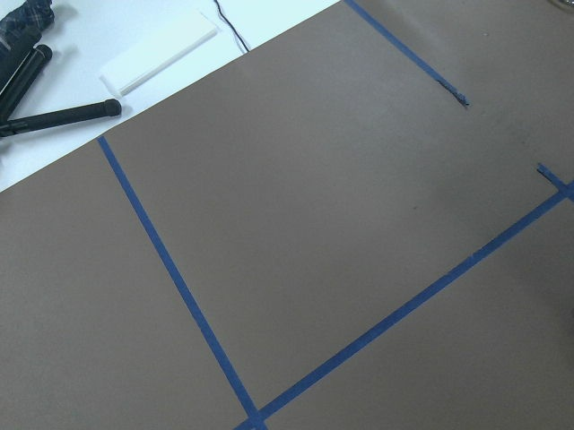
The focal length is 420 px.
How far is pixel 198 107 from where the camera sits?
21.91 inches

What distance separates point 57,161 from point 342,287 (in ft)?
1.317

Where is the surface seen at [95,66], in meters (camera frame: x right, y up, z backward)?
(-0.346, 0.272, -0.751)

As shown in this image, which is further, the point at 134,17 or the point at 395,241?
the point at 134,17

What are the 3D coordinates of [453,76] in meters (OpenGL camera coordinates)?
(0.212, 0.180, -0.533)

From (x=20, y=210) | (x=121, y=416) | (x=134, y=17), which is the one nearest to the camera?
(x=121, y=416)

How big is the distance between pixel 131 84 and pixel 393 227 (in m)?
0.518

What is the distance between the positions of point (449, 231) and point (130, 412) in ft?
1.227

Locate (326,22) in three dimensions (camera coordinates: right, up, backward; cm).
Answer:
(5.6, 27.8, -59.5)

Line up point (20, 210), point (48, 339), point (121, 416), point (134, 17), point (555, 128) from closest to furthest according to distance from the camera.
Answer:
point (121, 416), point (48, 339), point (555, 128), point (20, 210), point (134, 17)

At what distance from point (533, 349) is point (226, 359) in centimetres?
29.4

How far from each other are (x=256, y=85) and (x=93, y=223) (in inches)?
10.72

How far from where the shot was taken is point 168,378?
0.415m

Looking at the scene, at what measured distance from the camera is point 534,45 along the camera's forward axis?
0.540m

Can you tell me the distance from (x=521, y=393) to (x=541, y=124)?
30.5 cm

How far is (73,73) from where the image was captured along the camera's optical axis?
75.2cm

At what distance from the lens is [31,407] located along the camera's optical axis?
41.7 centimetres

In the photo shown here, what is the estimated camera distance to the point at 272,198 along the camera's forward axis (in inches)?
19.23

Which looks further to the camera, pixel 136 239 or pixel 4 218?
pixel 4 218

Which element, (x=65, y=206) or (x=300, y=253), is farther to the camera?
(x=65, y=206)

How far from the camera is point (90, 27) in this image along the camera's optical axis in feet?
2.620

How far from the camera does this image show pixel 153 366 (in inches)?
16.60

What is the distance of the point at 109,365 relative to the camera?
0.427 m
